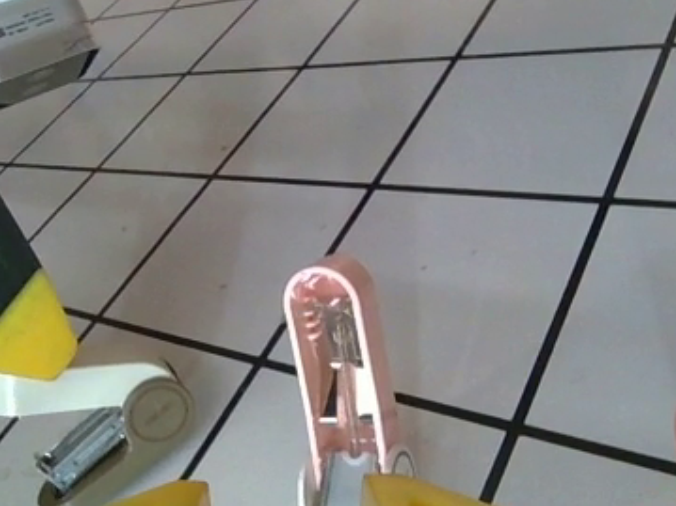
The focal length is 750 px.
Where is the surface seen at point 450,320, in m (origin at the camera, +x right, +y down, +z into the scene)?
(0.039, 0.024, 0.266)

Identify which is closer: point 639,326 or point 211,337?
point 639,326

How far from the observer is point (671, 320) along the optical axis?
0.776 ft

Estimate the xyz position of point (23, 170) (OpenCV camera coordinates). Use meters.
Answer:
(-0.214, -0.056, 0.487)

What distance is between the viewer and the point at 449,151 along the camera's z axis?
33.7 cm

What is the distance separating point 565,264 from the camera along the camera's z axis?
0.267m

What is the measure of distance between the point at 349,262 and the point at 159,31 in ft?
1.442

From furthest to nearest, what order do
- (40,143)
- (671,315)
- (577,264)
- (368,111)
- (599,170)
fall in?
(40,143), (368,111), (599,170), (577,264), (671,315)

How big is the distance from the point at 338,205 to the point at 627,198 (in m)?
0.119

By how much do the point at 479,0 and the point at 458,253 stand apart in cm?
19.9

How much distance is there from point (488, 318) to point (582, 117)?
0.365 ft

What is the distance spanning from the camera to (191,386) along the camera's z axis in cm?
28.6

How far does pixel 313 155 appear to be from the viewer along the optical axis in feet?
1.225

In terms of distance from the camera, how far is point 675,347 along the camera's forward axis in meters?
0.230

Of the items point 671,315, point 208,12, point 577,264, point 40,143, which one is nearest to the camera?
point 671,315

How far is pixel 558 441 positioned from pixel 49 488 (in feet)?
0.568

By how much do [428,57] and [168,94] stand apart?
0.603 feet

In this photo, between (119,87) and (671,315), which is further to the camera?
(119,87)

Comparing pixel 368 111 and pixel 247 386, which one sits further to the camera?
pixel 368 111

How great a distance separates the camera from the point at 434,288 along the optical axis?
0.918ft

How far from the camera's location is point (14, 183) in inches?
18.80

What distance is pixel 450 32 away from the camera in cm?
41.1

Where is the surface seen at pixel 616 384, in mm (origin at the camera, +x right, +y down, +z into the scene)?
(82, 39, 227)
